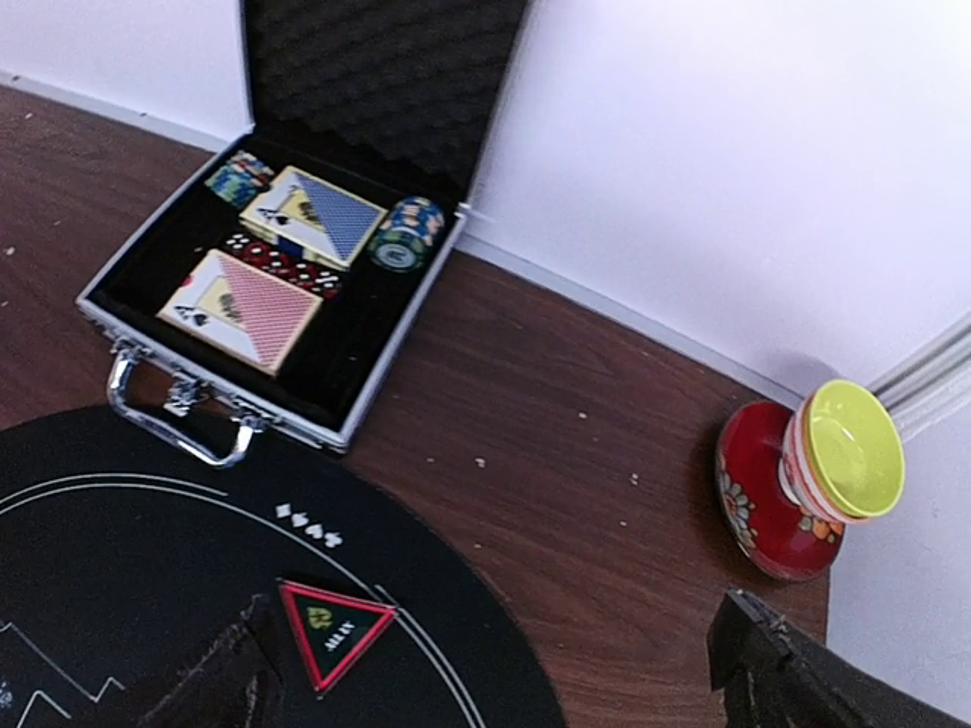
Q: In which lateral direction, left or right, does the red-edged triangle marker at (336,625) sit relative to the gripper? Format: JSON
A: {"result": "left"}
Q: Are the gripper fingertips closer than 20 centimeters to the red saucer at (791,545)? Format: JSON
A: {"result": false}
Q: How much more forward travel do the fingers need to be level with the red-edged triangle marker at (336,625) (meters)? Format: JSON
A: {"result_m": 0.103}
